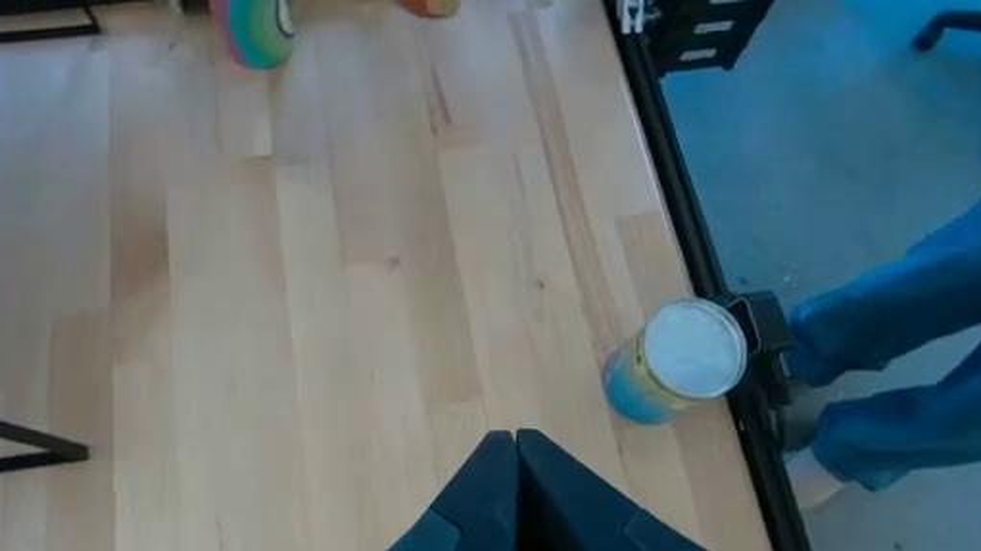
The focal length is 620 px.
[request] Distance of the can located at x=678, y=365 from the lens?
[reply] 0.393 meters
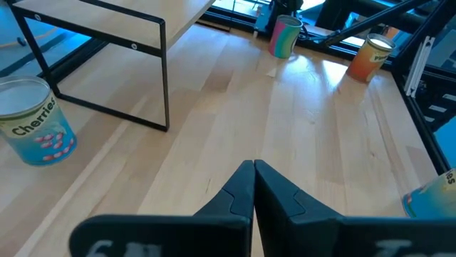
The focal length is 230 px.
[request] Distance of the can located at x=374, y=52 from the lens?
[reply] 0.549 meters
